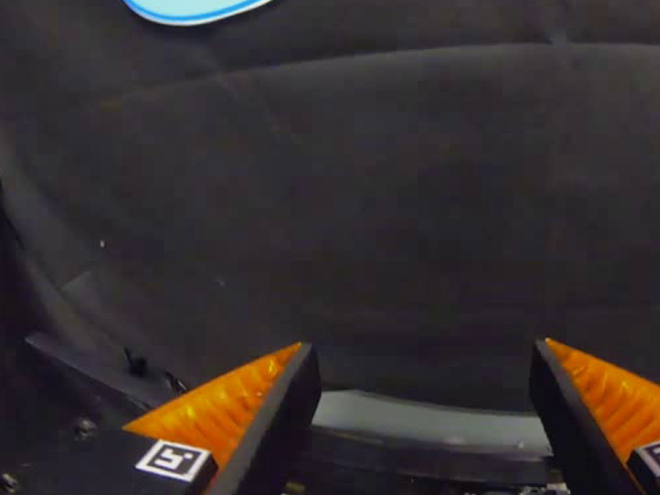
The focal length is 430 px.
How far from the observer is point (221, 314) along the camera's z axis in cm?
71.4

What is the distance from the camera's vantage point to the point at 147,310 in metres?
0.81

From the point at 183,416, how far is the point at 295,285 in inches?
19.01

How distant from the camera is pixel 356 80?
35.8 centimetres

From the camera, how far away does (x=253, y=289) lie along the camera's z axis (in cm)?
63.1

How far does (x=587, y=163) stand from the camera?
1.102ft

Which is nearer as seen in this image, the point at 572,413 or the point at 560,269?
the point at 572,413

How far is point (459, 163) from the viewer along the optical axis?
383 millimetres

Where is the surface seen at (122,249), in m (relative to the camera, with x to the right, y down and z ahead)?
(-0.360, 0.017, 0.689)

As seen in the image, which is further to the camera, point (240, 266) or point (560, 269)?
point (240, 266)

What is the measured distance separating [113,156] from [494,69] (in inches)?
19.70

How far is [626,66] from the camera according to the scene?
262mm

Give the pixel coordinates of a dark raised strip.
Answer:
(418, 457)

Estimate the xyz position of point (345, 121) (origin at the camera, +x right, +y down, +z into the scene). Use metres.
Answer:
(0.012, -0.135, 0.392)

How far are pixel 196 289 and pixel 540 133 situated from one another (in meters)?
0.57

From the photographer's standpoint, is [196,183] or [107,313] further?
[107,313]

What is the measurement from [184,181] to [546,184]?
0.42 m

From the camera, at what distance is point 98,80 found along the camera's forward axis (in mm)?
460
